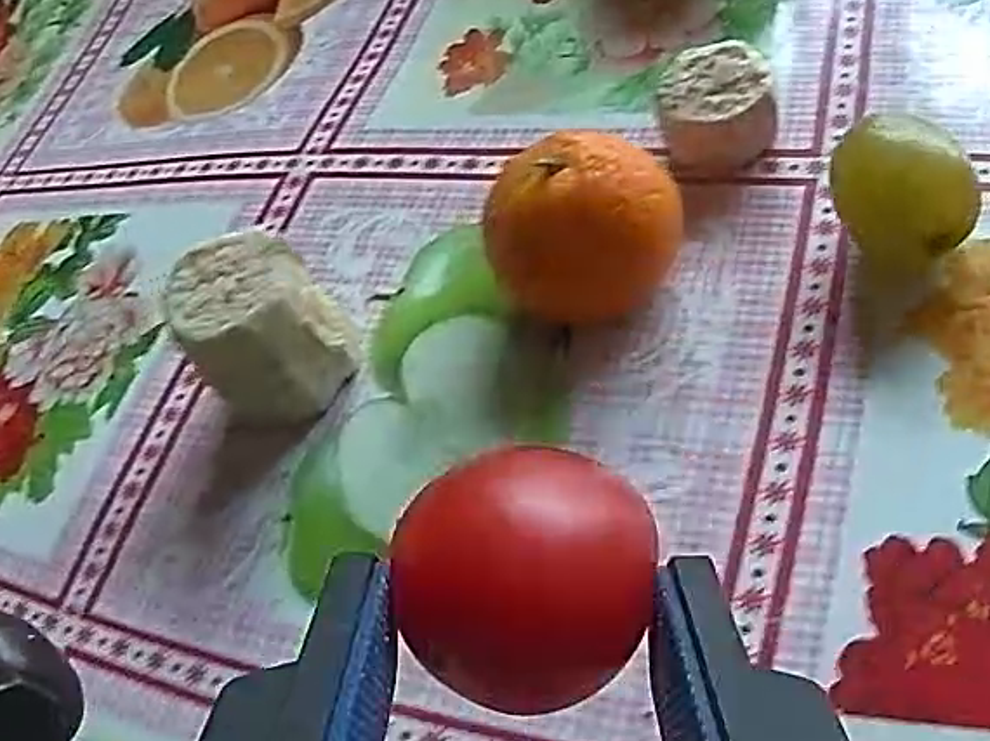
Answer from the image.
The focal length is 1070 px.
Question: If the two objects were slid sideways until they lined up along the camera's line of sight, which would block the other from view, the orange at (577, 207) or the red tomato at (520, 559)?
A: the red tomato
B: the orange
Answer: A: the red tomato

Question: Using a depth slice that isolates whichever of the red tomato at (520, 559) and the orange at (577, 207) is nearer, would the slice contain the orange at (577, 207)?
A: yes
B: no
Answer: B: no

